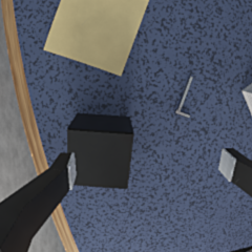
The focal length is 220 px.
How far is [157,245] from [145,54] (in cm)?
26.7

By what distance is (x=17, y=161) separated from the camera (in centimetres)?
79.2

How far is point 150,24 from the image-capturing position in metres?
0.21

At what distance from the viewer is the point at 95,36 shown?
20.8 centimetres

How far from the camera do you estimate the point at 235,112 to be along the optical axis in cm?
24.3

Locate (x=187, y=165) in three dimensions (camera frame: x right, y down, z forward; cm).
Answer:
(7.5, 4.8, 25.9)

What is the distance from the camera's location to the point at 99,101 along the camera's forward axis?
231mm

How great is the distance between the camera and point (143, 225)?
28.4 cm

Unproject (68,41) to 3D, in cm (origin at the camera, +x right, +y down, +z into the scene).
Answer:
(-5.8, -8.6, 20.8)

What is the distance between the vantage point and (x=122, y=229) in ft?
0.93

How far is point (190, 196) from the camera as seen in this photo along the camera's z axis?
0.27 m
